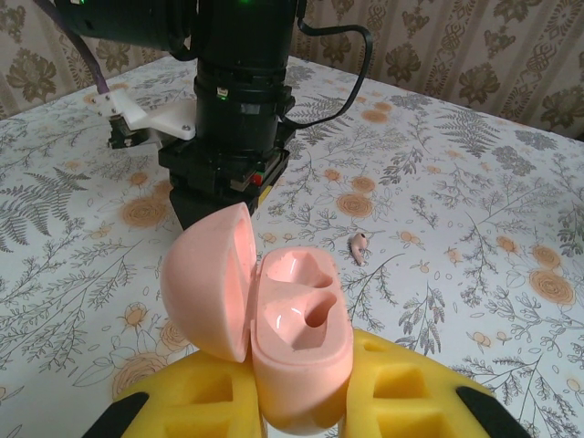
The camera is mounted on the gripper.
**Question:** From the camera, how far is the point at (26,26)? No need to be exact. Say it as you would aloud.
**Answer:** Forty-seven centimetres.

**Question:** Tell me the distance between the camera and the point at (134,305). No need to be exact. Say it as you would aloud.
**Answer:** Twenty-eight centimetres.

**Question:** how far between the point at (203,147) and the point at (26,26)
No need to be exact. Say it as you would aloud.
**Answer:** Forty-three centimetres.

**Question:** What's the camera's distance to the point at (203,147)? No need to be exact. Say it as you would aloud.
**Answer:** Twenty-four centimetres.

